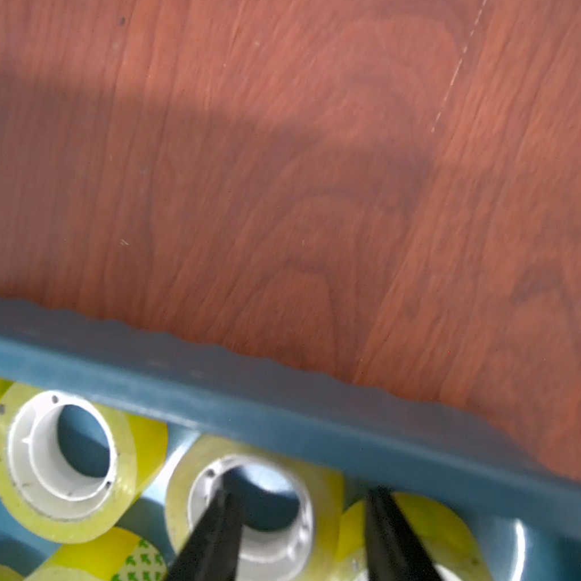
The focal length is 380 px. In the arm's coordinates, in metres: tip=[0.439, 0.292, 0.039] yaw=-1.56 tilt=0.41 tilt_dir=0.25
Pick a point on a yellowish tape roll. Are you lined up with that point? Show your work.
Yellowish tape roll: at (286, 560)
Where the gripper would land: (313, 508)
Offset right in the image ≈ -0.007 m
Offset up in the image ≈ -0.017 m
Image right, in the arm's axes = (cos(yaw), sin(yaw)) = (cos(-1.56), sin(-1.56)) = (0.011, -1.000)
Image up, in the arm's axes = (-sin(yaw), cos(yaw)) = (1.000, 0.011)
Move = offset right * image right + offset up * image up = -0.007 * (0.011, -1.000) + (-0.017) * (1.000, 0.011) = (-0.017, 0.007) m
Target = tip + move = (0.439, 0.292) + (-0.017, 0.007) = (0.422, 0.299) m
Length of the move = sqrt((-0.017)^2 + 0.007^2) = 0.018 m
Lined up (within 0.02 m)? 0.018 < 0.02, so yes
